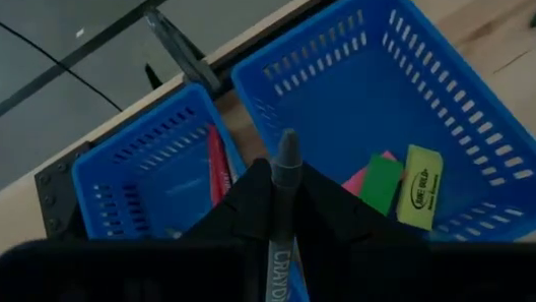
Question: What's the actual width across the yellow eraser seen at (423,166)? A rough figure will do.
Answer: 21mm

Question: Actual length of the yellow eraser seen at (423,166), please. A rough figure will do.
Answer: 47mm

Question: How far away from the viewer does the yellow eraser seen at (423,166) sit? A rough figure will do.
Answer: 202mm

